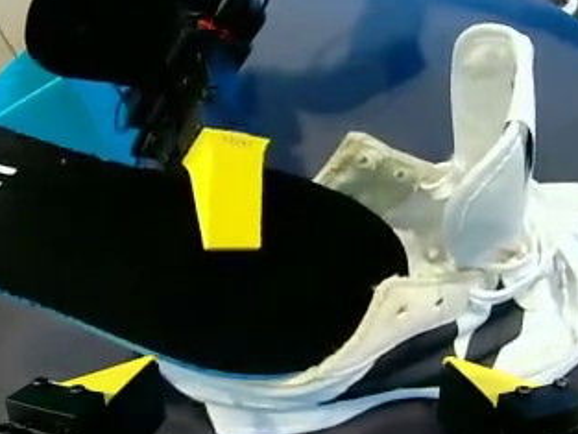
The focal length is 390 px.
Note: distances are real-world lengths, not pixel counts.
distance from pixel (523, 301) to pixel (414, 26) is roughly 452mm
The vector from pixel (362, 50) to pixel (132, 394) has a length of 474mm.
distance from pixel (165, 143) to pixel (200, 412) is roughly 162mm
The depth of pixel (362, 50) is 460mm.
Seen from the camera, pixel (165, 143) lies further off than pixel (132, 394) by about 99mm.
